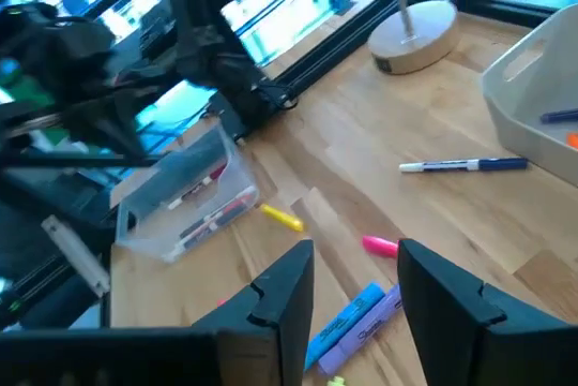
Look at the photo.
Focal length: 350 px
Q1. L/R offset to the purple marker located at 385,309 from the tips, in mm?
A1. 43 mm to the right

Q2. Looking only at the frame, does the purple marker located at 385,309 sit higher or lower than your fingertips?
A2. Lower

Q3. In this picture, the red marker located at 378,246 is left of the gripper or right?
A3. Right

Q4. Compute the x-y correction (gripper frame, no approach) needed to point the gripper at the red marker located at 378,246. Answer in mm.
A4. 44 mm to the right / 126 mm down

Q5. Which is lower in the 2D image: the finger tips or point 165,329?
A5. Point 165,329

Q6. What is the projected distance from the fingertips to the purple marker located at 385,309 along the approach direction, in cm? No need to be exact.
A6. Approx. 17 cm

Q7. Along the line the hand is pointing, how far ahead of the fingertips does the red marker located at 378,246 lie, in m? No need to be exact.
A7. Approx. 0.23 m

